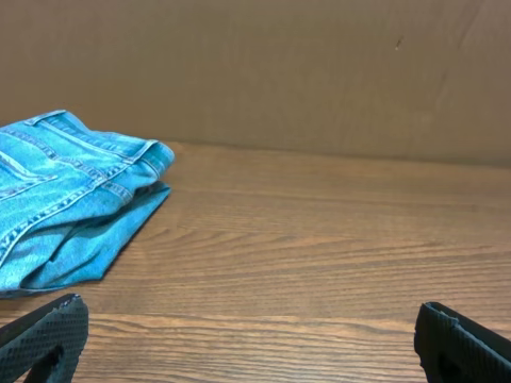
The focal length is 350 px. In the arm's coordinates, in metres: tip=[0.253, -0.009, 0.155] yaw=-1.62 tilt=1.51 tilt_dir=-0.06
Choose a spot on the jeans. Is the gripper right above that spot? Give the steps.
Jeans: at (34, 201)
Going straight down, the gripper lands: below the image
Gap right in the image ≈ -0.185 m
Gap up in the image ≈ 0.198 m
Image right, in the arm's axes = (cos(yaw), sin(yaw)) = (cos(-1.62), sin(-1.62)) = (-0.049, -0.999)
Image up, in the arm's axes = (-sin(yaw), cos(yaw)) = (0.999, -0.049)
Move = gap right * image right + gap up * image up = -0.185 * (-0.049, -0.999) + 0.198 * (0.999, -0.049) = (0.207, 0.175) m
New position = tip + move = (0.253, -0.009) + (0.207, 0.175) = (0.460, 0.166) m
Length of the move = sqrt(0.207^2 + 0.175^2) = 0.271 m
Lined up (within 0.02 m)? 0.271 >= 0.02, so no
